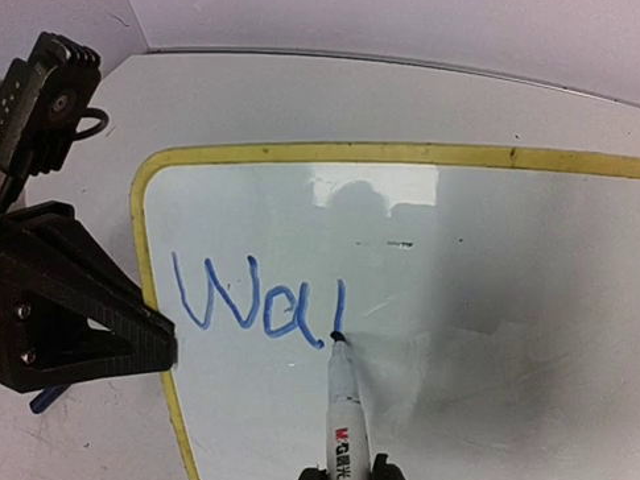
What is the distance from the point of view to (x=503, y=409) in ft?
0.434

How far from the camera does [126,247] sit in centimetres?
41.4

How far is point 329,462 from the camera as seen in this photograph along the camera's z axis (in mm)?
94

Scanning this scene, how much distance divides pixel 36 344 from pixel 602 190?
0.208 metres

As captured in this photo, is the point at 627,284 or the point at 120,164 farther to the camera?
the point at 120,164

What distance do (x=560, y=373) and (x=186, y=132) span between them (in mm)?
485

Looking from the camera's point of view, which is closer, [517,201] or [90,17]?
[517,201]

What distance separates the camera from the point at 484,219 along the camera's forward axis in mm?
119

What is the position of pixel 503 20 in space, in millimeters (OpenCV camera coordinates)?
(205, -254, 451)

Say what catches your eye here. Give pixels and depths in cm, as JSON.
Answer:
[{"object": "whiteboard", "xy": [531, 284], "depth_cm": 11.9}, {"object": "marker", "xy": [345, 434], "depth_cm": 10.1}]

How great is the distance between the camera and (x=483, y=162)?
115 millimetres

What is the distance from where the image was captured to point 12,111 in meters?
0.139

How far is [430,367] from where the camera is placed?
0.136 metres

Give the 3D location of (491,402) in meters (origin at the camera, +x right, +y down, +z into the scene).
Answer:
(0.055, 0.052, 0.133)

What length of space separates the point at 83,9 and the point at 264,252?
74.5 centimetres

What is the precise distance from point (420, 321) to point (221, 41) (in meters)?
0.692

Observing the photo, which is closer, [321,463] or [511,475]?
[511,475]

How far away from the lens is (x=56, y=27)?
604 millimetres
